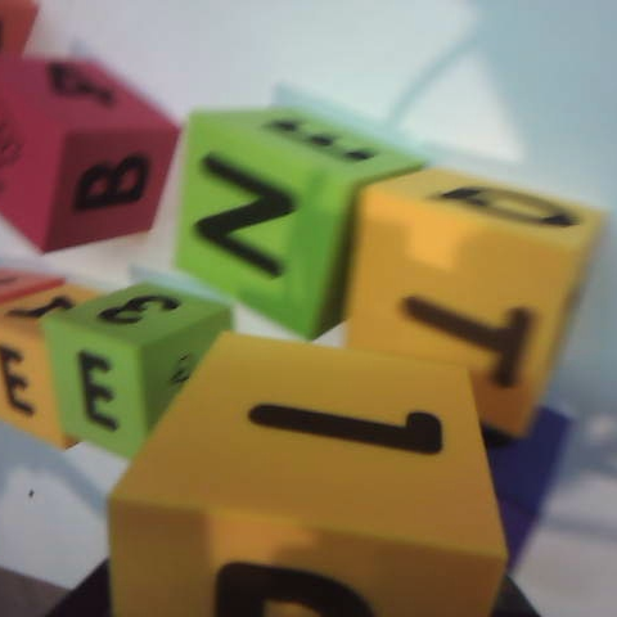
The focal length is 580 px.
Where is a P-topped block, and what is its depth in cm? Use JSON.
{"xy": [66, 151], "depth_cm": 18.7}
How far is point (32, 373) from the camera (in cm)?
23.4
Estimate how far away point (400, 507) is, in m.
0.074
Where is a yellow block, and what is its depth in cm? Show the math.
Position in the image: (311, 478)
Opposite edges: (125, 474), (489, 474)
Size in the image = 489 − 125 = 364 px
True size ≈ 4.8 cm
Depth = focal length × true size ÷ size in the image = 580 × 4.8 ÷ 364 = 7.6 cm
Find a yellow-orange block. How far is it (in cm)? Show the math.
Position in the image: (9, 339)
Opposite edges: (16, 427), (35, 293)
Size in the image = √((35 − 16)² + (427 − 293)²) = 135 px
True size ≈ 5.9 cm
Depth = focal length × true size ÷ size in the image = 580 × 5.9 ÷ 135 = 25.3 cm
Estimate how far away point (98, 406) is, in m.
0.219
